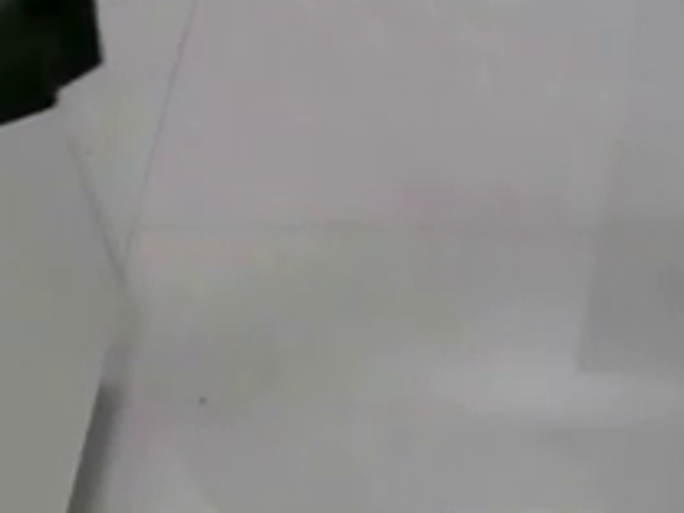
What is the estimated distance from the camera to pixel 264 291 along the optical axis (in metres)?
1.02

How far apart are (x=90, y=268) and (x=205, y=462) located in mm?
199

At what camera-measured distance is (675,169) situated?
1118 mm

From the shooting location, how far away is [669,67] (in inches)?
47.90

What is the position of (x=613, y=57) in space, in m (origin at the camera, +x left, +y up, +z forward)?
(-0.291, 0.216, 1.229)

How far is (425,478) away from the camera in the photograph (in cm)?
89.5

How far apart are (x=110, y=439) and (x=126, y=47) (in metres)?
0.52

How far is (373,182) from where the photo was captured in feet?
3.64

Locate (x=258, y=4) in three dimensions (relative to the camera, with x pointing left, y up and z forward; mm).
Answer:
(104, 295, 1291)

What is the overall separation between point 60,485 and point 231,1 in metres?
0.72

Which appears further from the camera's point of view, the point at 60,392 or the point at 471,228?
the point at 471,228

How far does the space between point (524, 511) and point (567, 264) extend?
26.3cm

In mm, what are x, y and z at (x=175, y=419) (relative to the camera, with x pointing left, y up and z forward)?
(149, -144, 934)

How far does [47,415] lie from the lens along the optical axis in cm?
74.6

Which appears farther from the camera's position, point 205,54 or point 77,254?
point 205,54

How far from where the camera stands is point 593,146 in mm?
1138

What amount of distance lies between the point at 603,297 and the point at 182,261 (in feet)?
1.30

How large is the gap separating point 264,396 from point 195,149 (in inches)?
12.44

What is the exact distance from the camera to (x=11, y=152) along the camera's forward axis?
704 mm

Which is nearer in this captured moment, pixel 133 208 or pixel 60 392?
pixel 60 392

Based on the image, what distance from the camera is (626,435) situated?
3.019ft
